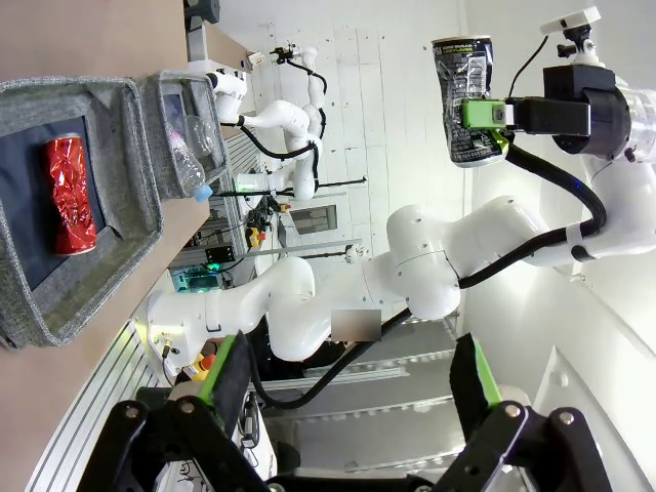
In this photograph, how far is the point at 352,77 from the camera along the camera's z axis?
3111mm

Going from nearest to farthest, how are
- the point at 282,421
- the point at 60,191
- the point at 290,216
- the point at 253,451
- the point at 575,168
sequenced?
the point at 60,191 < the point at 253,451 < the point at 575,168 < the point at 290,216 < the point at 282,421

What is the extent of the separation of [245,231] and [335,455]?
2124 millimetres

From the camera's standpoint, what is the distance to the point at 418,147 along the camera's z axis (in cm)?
339.5

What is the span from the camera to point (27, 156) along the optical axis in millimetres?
283

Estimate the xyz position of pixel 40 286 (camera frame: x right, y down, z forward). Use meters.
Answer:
(-0.300, 0.035, 0.300)

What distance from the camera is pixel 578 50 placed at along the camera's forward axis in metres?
0.274

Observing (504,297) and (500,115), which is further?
(504,297)

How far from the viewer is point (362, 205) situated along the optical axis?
3606mm

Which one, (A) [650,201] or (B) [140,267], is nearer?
(A) [650,201]

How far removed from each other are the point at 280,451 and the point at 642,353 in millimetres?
2640

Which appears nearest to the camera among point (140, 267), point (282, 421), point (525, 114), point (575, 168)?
point (525, 114)

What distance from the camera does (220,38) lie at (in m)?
1.744

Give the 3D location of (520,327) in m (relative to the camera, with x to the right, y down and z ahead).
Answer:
(1.543, 0.616, 2.740)

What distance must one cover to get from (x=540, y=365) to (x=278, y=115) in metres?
2.498

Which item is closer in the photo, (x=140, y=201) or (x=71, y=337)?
(x=71, y=337)

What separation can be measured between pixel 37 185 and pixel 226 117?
1.081m

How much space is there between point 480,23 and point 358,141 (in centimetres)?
162.2

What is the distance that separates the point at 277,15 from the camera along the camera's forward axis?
2.844 m

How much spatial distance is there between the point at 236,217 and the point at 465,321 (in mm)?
2998

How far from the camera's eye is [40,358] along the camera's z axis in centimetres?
28.8

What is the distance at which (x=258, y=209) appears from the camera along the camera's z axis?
2.110m

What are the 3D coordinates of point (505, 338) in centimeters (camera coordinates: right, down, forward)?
(153.6, 76.3, 298.2)
